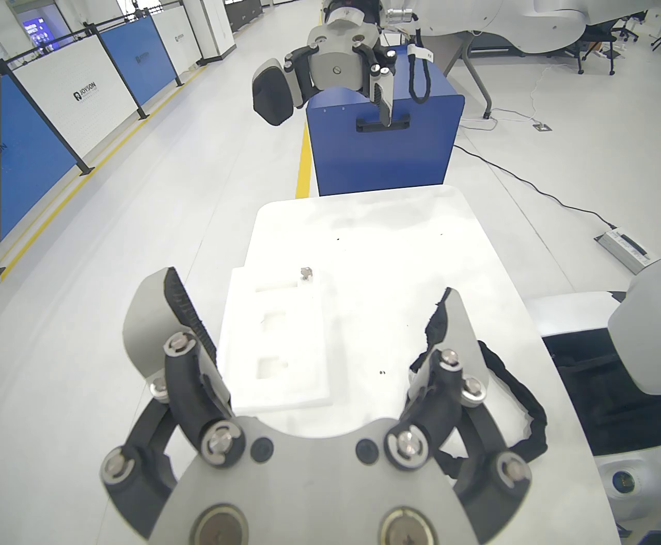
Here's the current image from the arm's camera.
Q: From where the camera is, is the blue cabinet at <383, 133> the more distant one compared to the tray at <280, 335>?
A: Yes.
Q: How far off is the spot at pixel <154, 223> from whoever took this picture (cm)?
A: 183.7 centimeters.
Q: Could you work out the distance between the spot at pixel <438, 84> and the blue cabinet at <383, 133> (cm)?
A: 21.6 centimeters.
